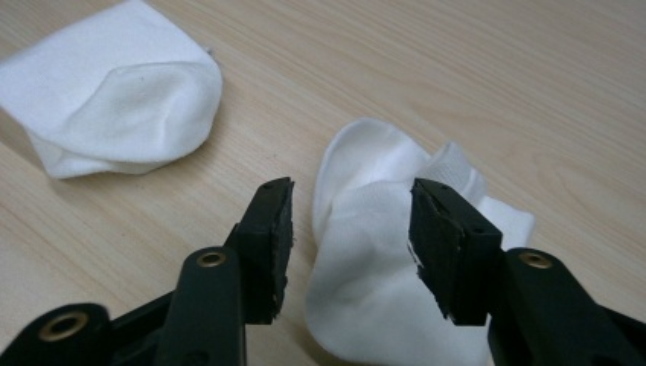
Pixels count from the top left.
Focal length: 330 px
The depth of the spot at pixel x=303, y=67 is 19.3 centimetres.
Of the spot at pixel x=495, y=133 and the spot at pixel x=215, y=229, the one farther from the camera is the spot at pixel x=495, y=133.
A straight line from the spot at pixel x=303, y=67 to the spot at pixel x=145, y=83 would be 8.7 centimetres long.
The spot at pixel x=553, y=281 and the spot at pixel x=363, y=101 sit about 14.3 centimetres from each other.
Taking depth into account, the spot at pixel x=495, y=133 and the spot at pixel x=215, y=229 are 16.3 centimetres apart.
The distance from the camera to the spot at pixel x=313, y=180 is 15.5 centimetres.
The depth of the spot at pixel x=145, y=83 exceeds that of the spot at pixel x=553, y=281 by 7.9 centimetres.
